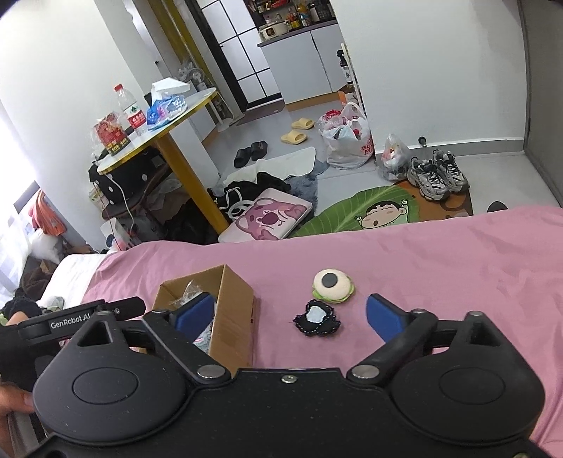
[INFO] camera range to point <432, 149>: 1.09 m
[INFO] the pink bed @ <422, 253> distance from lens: 0.36 m
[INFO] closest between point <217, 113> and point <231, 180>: point <231, 180>
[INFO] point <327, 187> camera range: 1.31 m
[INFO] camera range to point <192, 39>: 2.22 m
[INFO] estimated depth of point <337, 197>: 1.23 m
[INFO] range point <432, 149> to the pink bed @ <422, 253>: 0.99 m
